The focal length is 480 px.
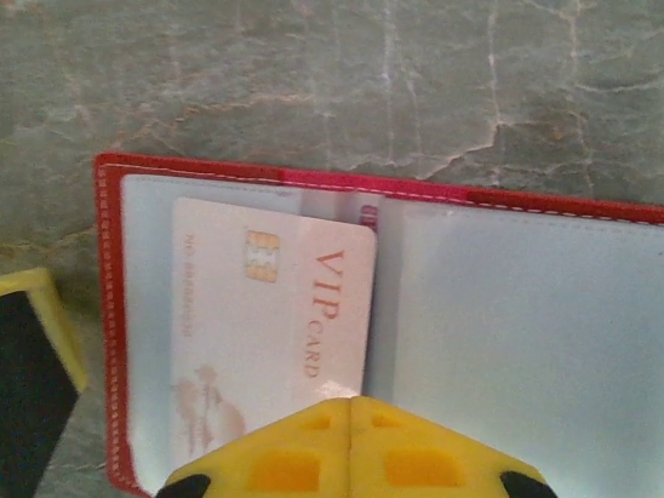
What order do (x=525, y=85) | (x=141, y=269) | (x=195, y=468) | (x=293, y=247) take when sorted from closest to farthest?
(x=195, y=468) < (x=525, y=85) < (x=293, y=247) < (x=141, y=269)

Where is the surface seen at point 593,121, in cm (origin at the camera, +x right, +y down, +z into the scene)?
(4.8, -2.3, 8.5)

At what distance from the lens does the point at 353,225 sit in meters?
0.104

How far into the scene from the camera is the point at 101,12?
0.129 meters

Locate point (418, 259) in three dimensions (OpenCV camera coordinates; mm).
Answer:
(19, 2, 101)

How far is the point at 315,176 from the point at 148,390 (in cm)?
8.5

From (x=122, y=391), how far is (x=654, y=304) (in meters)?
0.145

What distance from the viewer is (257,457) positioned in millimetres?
70

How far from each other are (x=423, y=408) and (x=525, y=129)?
64 millimetres

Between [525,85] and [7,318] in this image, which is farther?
[7,318]

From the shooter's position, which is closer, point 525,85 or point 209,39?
point 525,85

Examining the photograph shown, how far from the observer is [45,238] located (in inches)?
6.16

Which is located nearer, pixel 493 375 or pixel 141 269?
pixel 493 375

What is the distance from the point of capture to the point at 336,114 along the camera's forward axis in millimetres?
106

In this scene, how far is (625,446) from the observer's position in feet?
0.294

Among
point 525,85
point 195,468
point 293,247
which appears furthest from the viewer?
point 293,247

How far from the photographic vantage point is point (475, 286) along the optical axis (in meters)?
0.096

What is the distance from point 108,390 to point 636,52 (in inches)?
6.52

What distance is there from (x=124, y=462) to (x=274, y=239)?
100mm

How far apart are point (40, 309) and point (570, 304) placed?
0.128 meters

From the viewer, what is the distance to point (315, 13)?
0.339 ft

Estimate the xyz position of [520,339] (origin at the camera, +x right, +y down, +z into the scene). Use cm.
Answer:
(3.8, 1.8, 9.4)

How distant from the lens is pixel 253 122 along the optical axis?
0.115 meters
